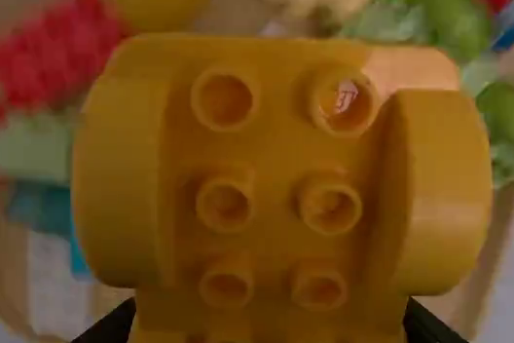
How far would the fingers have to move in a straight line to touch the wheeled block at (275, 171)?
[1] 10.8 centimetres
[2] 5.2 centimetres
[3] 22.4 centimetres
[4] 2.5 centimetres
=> 2
